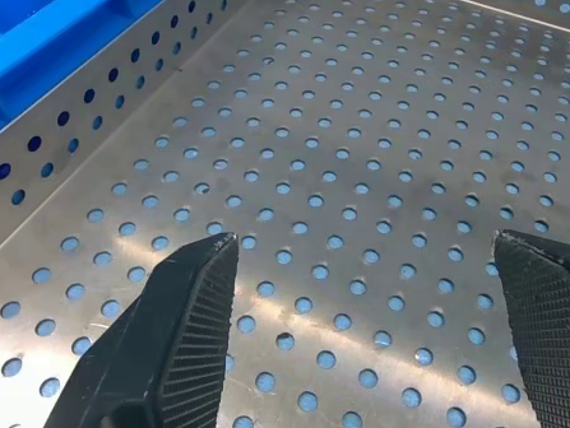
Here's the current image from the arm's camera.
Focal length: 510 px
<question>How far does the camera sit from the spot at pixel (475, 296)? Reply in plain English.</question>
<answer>In camera coordinates, the spot at pixel (475, 296) has a depth of 197 millimetres.</answer>
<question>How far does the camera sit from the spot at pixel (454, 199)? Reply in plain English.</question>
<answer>In camera coordinates, the spot at pixel (454, 199) has a depth of 225 millimetres.</answer>
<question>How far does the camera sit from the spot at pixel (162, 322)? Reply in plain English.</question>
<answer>In camera coordinates, the spot at pixel (162, 322) has a depth of 70 millimetres.</answer>
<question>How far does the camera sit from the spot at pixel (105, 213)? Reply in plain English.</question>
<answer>In camera coordinates, the spot at pixel (105, 213) has a depth of 208 millimetres.</answer>
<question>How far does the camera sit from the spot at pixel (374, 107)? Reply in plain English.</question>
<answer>In camera coordinates, the spot at pixel (374, 107) has a depth of 255 millimetres.</answer>
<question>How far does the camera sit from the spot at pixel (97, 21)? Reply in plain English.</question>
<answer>In camera coordinates, the spot at pixel (97, 21) has a depth of 203 millimetres.</answer>
